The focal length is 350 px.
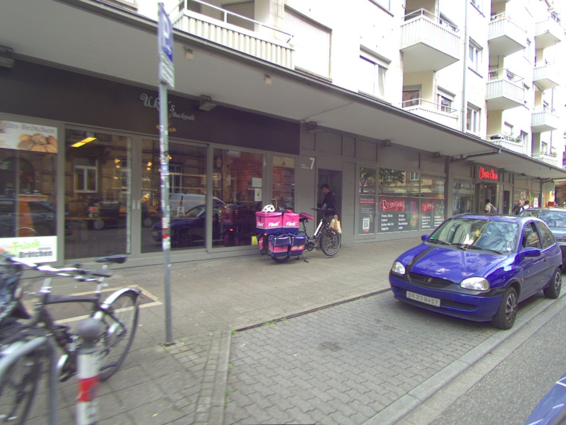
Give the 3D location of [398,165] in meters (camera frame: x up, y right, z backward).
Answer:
(1.62, 4.12, -12.49)

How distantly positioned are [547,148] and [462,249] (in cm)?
2660

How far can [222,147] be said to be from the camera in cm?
771

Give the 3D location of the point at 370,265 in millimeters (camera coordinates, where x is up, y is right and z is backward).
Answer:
(-1148, 1987, -7993)

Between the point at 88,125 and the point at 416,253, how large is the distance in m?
5.72

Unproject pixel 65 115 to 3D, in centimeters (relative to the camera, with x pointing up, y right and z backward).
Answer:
(152, -355, -575)

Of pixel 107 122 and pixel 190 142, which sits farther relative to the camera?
pixel 190 142

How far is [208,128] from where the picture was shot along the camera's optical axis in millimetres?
7477

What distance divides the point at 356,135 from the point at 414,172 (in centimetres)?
416

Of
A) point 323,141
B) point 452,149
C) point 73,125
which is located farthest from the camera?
point 452,149

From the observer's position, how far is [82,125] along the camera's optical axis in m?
5.97

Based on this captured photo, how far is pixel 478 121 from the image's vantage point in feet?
54.2

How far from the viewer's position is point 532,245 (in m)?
4.93

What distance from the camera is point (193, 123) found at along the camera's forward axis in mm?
7237

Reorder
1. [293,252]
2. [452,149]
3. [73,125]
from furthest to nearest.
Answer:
1. [452,149]
2. [293,252]
3. [73,125]

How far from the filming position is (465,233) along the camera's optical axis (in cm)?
685

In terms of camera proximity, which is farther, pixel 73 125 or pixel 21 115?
pixel 73 125

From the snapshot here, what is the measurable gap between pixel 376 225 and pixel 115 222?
26.1 feet

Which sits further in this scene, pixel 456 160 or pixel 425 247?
pixel 456 160

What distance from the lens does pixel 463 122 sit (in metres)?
15.0

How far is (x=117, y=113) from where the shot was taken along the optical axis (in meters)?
6.26

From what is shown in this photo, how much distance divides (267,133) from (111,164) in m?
16.6

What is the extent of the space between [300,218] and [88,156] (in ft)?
37.8
